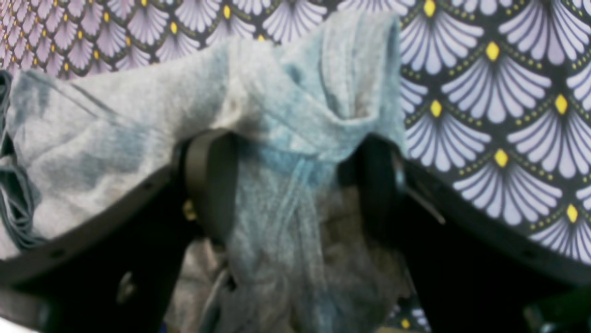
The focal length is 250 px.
The z-distance from the camera to the spot at pixel (559, 40) is 81mm.
The spot at pixel (469, 94) appears at a camera distance of 94mm.
Checking the spot at pixel (204, 13) against the spot at pixel (525, 59), the one with less depth is the spot at pixel (525, 59).
The picture puts the spot at pixel (499, 155) at a depth of 93mm.
Along the camera's viewing axis, the spot at pixel (563, 81) is 83mm out.
The camera sees the spot at pixel (460, 43) at a depth of 92mm.
In the real scene, the spot at pixel (525, 59) and the spot at pixel (469, 94) are separated by 19mm, point to point.
